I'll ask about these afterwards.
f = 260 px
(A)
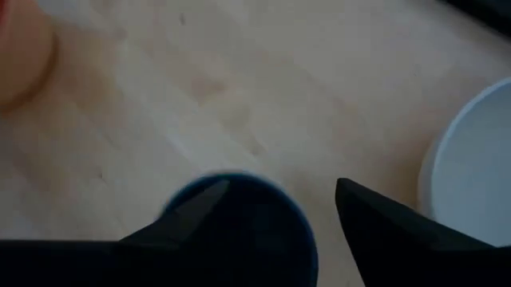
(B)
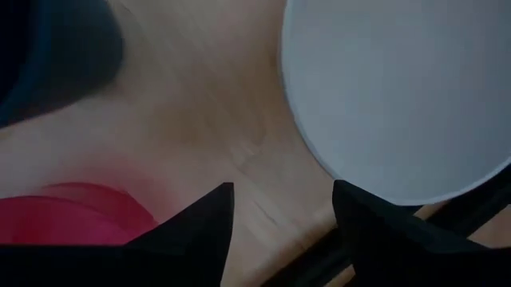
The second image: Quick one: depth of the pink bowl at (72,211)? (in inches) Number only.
6.5

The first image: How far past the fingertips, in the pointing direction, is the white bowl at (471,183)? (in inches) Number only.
3.0

